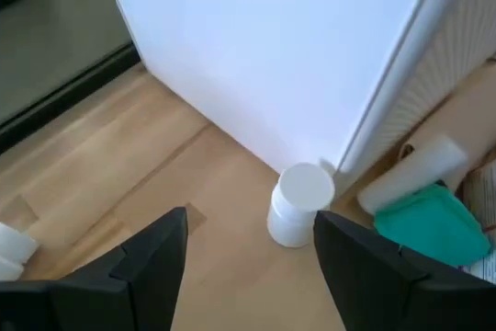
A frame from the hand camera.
**Question:** Told to pick the object farther right in the photo, which should the robot choose: the small white bottle at (304, 191) or the white tube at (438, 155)?
**Answer:** the white tube

**Question:** If the white tube had to be moved to sit on the centre marker, should it go right or left?
**Answer:** left

